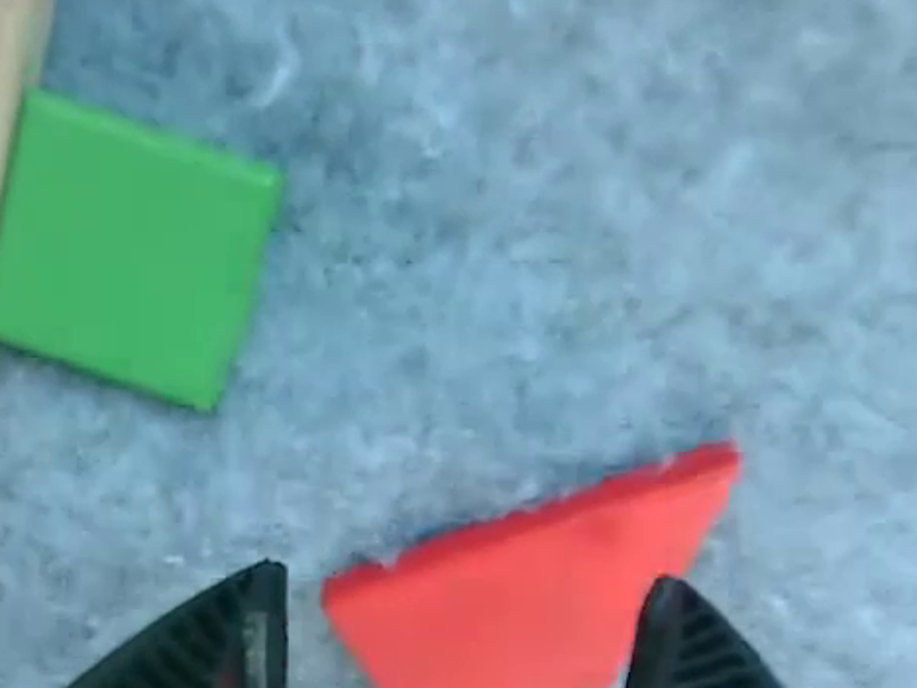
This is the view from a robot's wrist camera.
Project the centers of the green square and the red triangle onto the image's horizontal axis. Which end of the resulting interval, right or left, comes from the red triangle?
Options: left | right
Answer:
right
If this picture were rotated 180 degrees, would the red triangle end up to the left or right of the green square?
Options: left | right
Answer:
left
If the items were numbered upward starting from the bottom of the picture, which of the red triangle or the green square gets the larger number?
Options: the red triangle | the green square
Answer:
the green square
